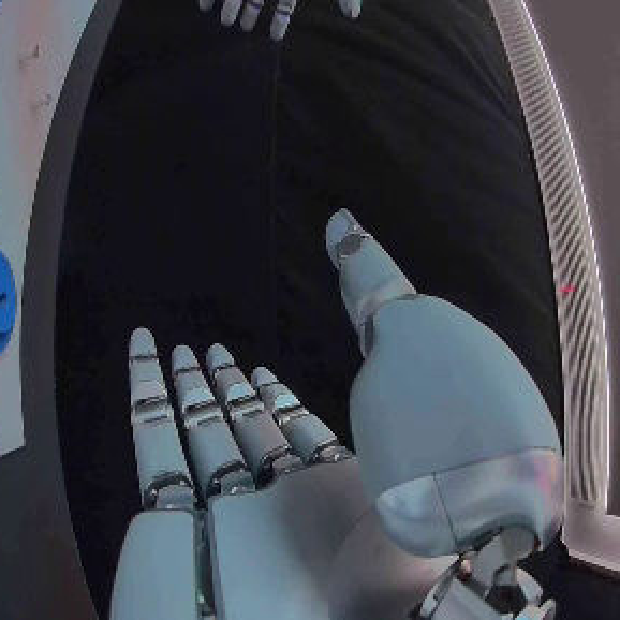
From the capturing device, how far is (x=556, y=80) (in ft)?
3.102

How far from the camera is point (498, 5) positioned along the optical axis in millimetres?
1128

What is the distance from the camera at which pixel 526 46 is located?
102.3 centimetres

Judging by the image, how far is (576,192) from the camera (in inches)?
35.61

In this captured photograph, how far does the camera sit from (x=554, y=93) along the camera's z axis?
94.1cm

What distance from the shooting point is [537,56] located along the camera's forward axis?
98.0 cm

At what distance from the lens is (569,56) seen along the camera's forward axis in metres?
0.850

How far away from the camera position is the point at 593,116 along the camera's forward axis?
2.658 feet
